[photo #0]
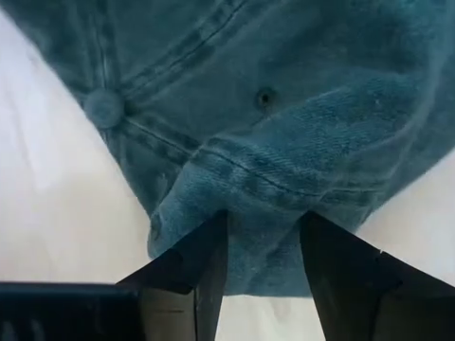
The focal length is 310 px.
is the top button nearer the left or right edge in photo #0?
left
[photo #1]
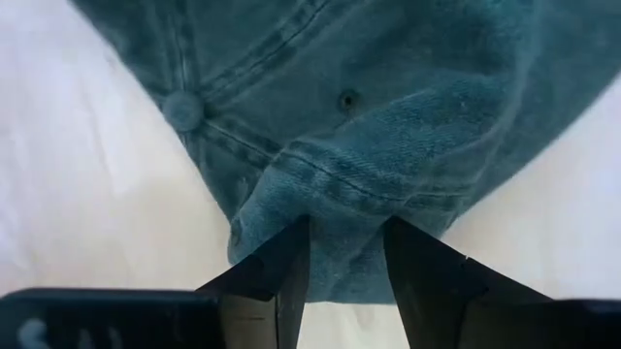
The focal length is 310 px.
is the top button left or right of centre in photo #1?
left
